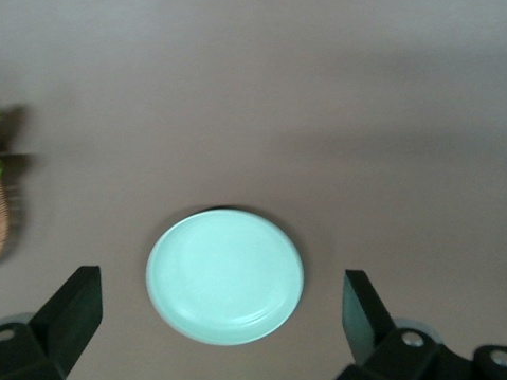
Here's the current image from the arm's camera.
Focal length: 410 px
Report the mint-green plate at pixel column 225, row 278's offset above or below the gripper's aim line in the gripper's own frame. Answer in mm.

161 mm down.

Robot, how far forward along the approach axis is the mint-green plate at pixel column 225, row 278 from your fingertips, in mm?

Approx. 374 mm.

